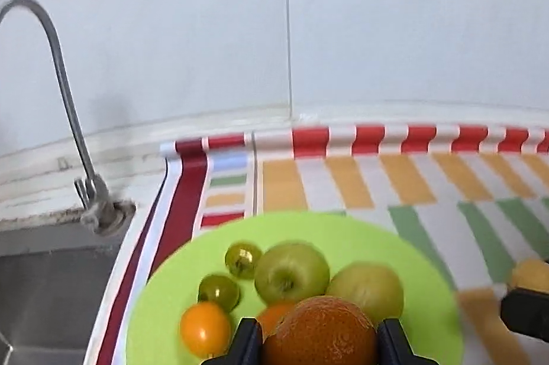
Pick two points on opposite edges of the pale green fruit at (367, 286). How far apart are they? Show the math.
True size ~ 4.5 cm
Endpoints: (340, 270), (403, 309)
Apparent size = sqrt((403 - 340)**2 + (309 - 270)**2) = 74 px
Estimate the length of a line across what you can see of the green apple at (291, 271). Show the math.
True size ~ 4.9 cm
Endpoints: (253, 284), (327, 260)
Apparent size = sqrt((327 - 253)**2 + (284 - 260)**2) = 78 px
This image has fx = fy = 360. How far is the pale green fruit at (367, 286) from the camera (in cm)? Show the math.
Distance = focal length * true size / apparent size = 360 * 4.5 / 74 = 21.9 cm
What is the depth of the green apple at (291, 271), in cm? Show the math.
Distance = focal length * true size / apparent size = 360 * 4.9 / 78 = 22.6 cm
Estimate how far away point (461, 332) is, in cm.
21.6
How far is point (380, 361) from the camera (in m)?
0.109
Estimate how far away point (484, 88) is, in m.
0.418
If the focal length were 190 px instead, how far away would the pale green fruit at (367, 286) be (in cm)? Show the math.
Distance = focal length * true size / apparent size = 190 * 4.5 / 74 = 11.6 cm
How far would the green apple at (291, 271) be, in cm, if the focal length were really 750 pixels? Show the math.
Distance = focal length * true size / apparent size = 750 * 4.9 / 78 = 47.1 cm
